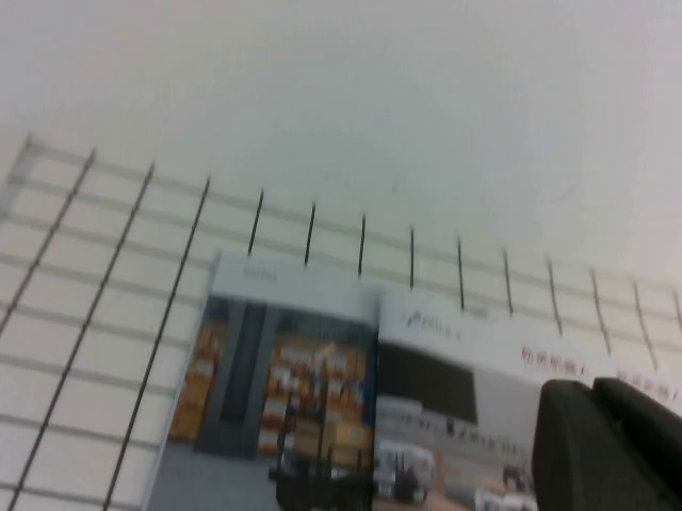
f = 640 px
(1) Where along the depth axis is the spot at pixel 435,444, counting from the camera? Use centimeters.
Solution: The spot at pixel 435,444 lies at roughly 44.6 centimeters from the camera.
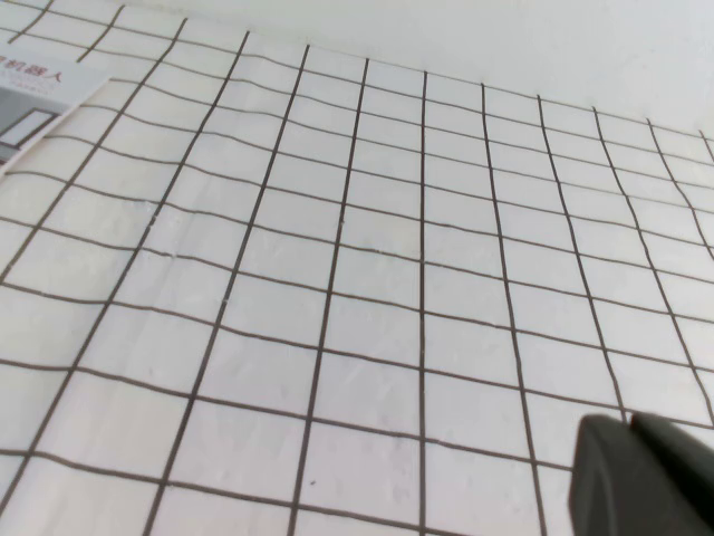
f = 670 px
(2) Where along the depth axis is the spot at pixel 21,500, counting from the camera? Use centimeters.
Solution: The spot at pixel 21,500 lies at roughly 23.1 centimeters from the camera.
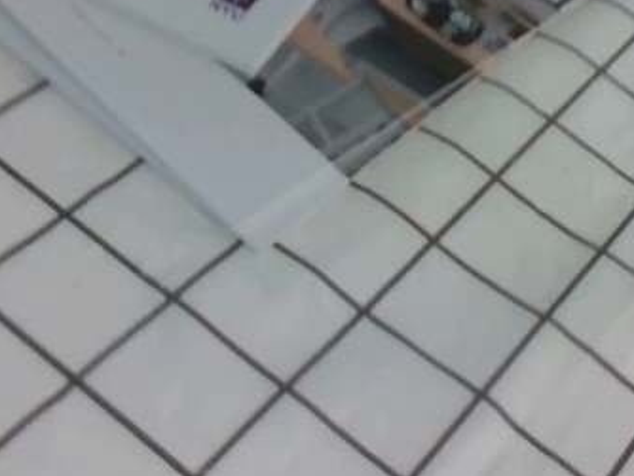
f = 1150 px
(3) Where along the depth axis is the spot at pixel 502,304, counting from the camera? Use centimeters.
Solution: The spot at pixel 502,304 lies at roughly 39.0 centimeters from the camera.
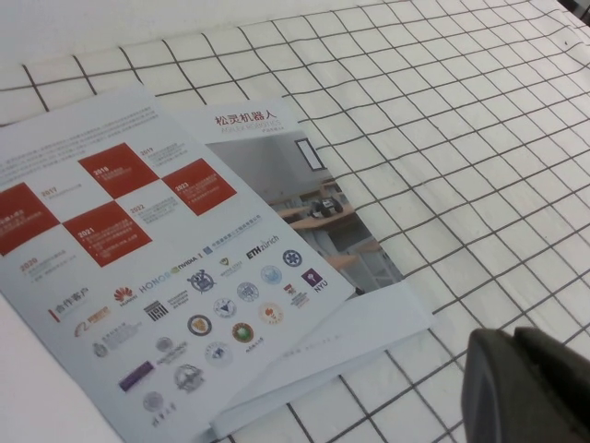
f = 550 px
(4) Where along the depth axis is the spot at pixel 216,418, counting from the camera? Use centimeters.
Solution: The spot at pixel 216,418 lies at roughly 36.9 centimeters from the camera.
